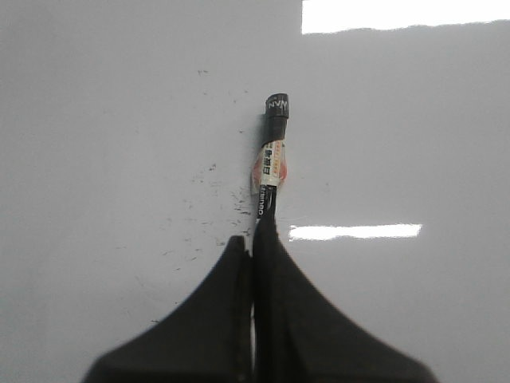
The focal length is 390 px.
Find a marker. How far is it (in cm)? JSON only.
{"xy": [269, 167], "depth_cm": 31.9}
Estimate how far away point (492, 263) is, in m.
0.323
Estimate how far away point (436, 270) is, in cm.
32.3
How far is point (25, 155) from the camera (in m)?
0.353
